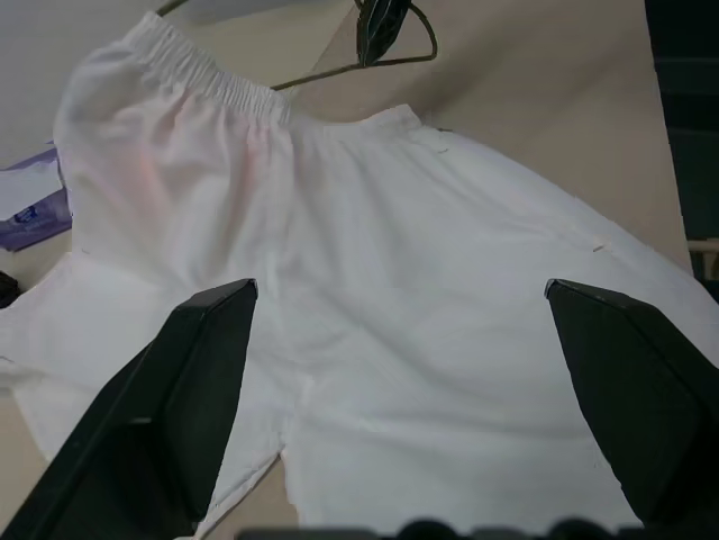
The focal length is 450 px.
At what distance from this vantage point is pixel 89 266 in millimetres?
393

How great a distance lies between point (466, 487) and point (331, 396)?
8.9cm

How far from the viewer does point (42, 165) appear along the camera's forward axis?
0.501 meters

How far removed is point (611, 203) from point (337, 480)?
9.90 inches

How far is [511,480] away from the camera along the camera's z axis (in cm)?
20.7

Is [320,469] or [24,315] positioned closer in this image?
[320,469]

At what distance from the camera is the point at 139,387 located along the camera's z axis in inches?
2.44

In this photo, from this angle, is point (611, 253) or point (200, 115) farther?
point (200, 115)

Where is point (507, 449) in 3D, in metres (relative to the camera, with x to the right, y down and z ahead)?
(0.073, 0.087, 0.216)

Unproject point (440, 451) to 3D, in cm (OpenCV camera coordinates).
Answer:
(4.2, 9.1, 22.4)

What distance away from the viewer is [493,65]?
46.1 cm

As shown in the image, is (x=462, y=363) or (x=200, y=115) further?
(x=200, y=115)

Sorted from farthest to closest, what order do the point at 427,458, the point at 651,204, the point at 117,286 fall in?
the point at 117,286
the point at 651,204
the point at 427,458

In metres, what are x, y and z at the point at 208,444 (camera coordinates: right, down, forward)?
(-0.024, 0.028, 0.072)

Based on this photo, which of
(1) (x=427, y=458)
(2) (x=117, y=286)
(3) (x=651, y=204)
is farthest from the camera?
(2) (x=117, y=286)

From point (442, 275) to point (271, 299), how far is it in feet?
0.389

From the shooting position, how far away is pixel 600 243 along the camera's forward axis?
0.866 ft

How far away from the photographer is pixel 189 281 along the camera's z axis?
13.42 inches

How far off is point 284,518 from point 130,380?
0.210m

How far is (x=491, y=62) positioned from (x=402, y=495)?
0.430 m

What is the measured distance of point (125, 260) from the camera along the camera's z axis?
369mm

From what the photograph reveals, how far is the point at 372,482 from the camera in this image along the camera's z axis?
0.227 m

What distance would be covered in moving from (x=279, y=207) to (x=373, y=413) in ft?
0.586
